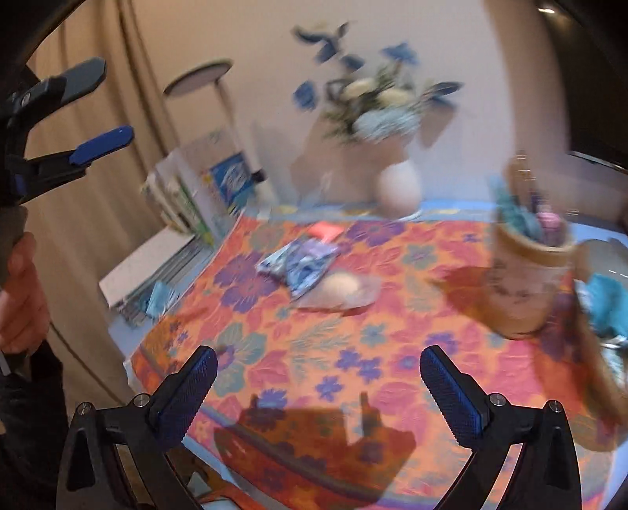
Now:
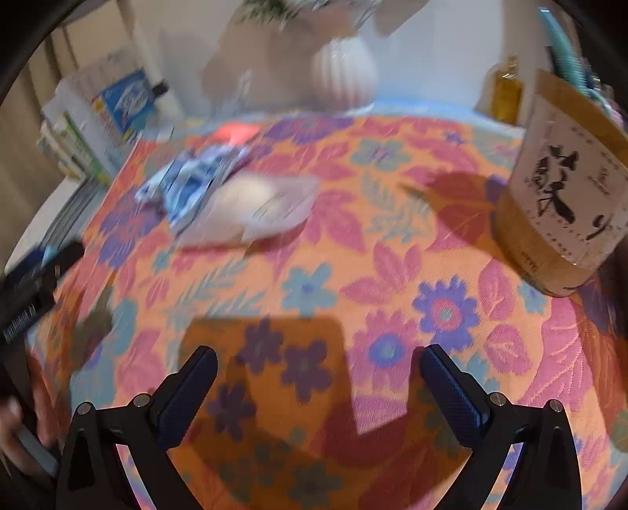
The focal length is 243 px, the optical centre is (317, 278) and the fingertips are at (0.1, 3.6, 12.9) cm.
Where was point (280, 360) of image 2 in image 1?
[357, 366]
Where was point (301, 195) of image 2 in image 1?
[373, 287]
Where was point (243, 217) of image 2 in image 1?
[342, 297]
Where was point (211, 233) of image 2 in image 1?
[323, 302]
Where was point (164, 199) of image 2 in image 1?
[287, 276]
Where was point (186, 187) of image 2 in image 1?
[302, 271]
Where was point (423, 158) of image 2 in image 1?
[445, 258]
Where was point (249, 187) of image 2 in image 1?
[345, 280]
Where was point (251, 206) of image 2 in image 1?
[347, 291]
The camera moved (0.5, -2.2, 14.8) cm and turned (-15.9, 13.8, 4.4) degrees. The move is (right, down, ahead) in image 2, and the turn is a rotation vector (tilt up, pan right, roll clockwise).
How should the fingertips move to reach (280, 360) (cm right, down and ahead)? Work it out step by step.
In image 1: (357, 366)
Lens distortion: too large to triangulate
Estimated depth ≈ 12.0 cm
Right of the camera ≈ -1.9 cm
Down from the camera ≈ 4.3 cm
From the fingertips = (right, down, depth) − fingertips = (-1.9, 4.3, 12.0) − (0.1, 3.6, 12.9) = (-2.0, 0.7, -0.9) cm
Between the fingers? yes
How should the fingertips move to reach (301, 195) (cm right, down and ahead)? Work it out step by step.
In image 1: (373, 287)
Lens distortion: too large to triangulate
Estimated depth ≈ 14.4 cm
Right of the camera ≈ -1.0 cm
Down from the camera ≈ -5.1 cm
From the fingertips = (right, down, depth) − fingertips = (-1.0, -5.1, 14.4) − (0.1, 3.6, 12.9) = (-1.1, -8.7, 1.5) cm
Between the fingers? no
